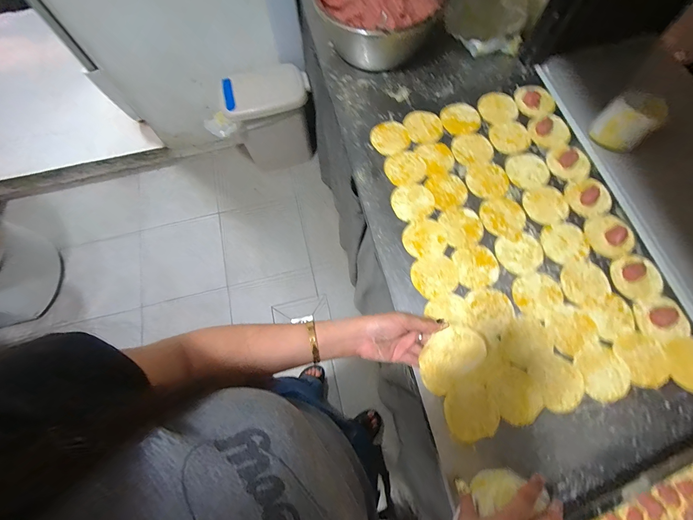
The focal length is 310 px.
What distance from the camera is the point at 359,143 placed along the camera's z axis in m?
0.662

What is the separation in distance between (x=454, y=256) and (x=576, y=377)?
0.271 meters

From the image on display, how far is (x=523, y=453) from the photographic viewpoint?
18.37 inches

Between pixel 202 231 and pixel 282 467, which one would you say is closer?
pixel 282 467

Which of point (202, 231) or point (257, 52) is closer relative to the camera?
point (202, 231)

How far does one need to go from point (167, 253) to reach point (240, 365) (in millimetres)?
1347

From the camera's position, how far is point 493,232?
23.12 inches

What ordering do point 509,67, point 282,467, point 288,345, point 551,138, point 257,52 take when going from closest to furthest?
point 282,467 < point 288,345 < point 551,138 < point 509,67 < point 257,52

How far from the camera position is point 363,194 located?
623mm

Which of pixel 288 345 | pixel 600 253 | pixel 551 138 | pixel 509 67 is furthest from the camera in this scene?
pixel 509 67

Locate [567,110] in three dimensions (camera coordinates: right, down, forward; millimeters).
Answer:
(496, -336, 691)

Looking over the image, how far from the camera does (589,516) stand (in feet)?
1.309

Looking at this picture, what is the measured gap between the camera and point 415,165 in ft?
2.108

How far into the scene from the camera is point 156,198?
64.68 inches

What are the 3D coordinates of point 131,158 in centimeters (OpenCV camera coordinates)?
(-105.6, -49.7, 150.6)

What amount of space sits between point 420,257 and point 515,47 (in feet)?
1.853

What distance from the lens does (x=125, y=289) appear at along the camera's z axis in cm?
136.7

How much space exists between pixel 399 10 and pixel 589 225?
0.598 metres

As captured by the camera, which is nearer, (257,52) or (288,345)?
(288,345)

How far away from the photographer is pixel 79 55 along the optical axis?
3.876 feet

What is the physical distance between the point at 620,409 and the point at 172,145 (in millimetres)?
1943

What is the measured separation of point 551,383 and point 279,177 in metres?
1.387

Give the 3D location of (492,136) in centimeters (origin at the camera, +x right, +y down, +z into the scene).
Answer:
(31.4, -26.6, 66.3)
